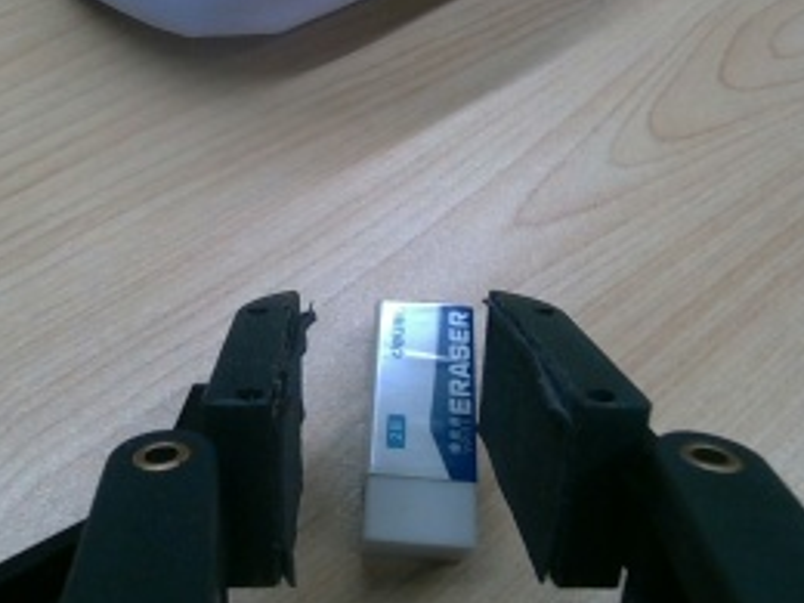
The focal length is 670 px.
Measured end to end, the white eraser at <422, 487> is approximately 3.9cm.
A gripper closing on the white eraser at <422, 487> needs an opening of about 1.4cm.
